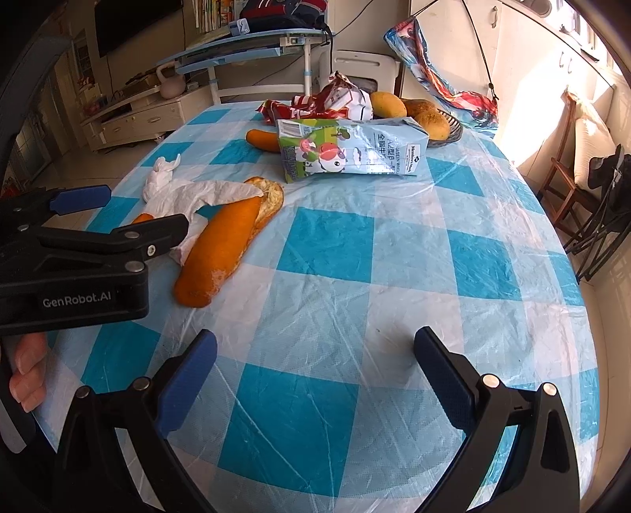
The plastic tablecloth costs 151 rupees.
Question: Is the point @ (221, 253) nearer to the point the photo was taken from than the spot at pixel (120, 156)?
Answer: yes

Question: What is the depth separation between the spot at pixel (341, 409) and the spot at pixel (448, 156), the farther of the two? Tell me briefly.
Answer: About 13.1 centimeters.

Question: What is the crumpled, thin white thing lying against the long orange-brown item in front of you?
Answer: It looks like a piece of tissue or paper towel.

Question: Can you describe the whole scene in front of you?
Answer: I am looking at a table covered with a checked plastic cloth, with a long orange-brown item, crumpled white tissue, a cartoon-printed package and a basket of rounded yellow-brown items on it. Behind it is a room with a small table, a chair and cabinets. My black gripper jaws are visible at the edges of the view.

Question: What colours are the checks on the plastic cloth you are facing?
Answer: Blue and white

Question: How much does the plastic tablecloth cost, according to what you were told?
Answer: The plastic tablecloth costs 151 rupees.

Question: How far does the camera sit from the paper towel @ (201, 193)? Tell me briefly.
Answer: It's roughly 15.4 centimeters from the lens.

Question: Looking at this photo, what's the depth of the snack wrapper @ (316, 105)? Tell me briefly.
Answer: The depth is 23.9 centimeters.

